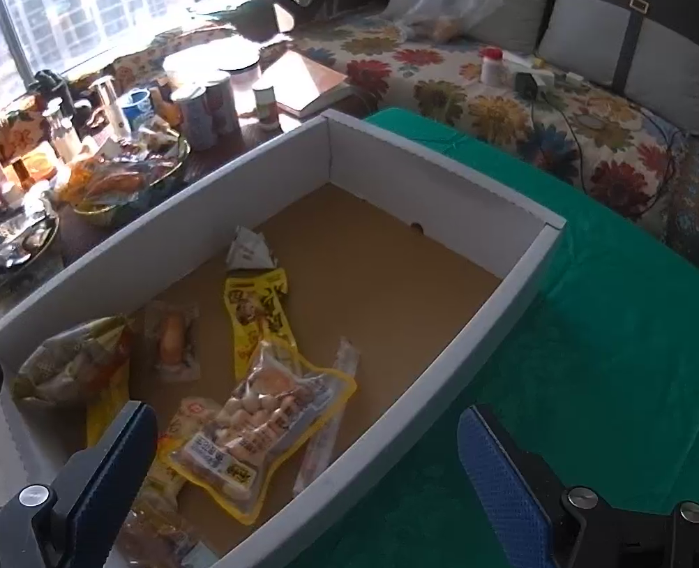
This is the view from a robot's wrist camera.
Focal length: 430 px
Who's farther from the camera here, the shallow white cardboard box located at [448, 162] or the surface at [102, 114]? Answer in a sentence.

The surface at [102, 114] is farther.

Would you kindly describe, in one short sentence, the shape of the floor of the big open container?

It is rectangular.

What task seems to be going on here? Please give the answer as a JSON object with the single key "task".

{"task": "picking up or sorting packaged snacks in a cardboard box"}

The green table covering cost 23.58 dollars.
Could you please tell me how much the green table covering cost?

23.58 dollars

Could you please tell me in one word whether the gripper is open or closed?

Open

what depth is the surface at [594, 292] at
Tell me briefly.

Roughly 16.9 inches from the viewpoint.

Does the camera see the surface at [105, 358] at a greater distance than the surface at [395, 146]? Reply YES or NO.

NO

